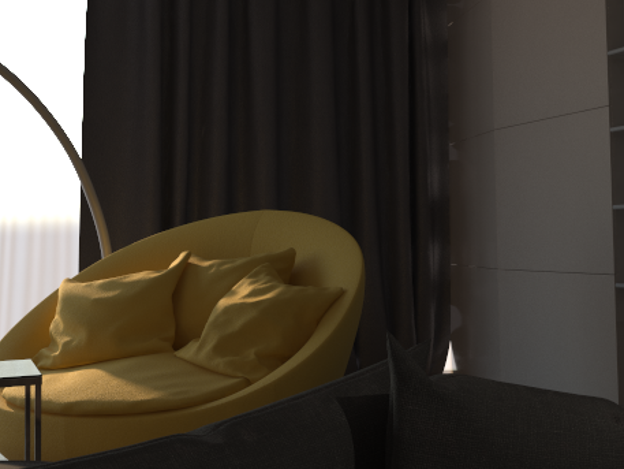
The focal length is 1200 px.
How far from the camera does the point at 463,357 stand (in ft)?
22.2

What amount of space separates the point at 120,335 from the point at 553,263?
191cm

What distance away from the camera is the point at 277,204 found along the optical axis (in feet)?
21.7

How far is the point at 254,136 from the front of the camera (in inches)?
259

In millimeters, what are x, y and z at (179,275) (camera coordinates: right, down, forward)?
(-504, 154, 4878)

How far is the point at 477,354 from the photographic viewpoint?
6.43 m

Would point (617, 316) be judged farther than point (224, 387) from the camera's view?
Yes

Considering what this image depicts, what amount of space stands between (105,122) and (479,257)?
2.03 metres

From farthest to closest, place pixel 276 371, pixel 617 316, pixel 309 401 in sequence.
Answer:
pixel 617 316 > pixel 276 371 > pixel 309 401

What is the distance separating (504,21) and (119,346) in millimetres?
2447

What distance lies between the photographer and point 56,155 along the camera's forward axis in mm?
6561

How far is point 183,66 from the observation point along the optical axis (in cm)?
640

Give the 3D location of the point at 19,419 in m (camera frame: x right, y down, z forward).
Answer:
(-0.98, 0.62, 4.42)

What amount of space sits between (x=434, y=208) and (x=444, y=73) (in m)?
0.80

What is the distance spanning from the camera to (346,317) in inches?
170

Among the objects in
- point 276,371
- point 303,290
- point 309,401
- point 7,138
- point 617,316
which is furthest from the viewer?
point 7,138

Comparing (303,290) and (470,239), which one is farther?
(470,239)

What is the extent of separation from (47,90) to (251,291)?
2.54 metres

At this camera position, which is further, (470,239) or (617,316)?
(470,239)

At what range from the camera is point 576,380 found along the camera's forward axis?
5.18 m

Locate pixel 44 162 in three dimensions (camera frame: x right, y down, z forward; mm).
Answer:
(-1368, -387, 6575)

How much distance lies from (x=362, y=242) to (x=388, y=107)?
79cm

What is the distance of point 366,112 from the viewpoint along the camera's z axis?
22.2 feet
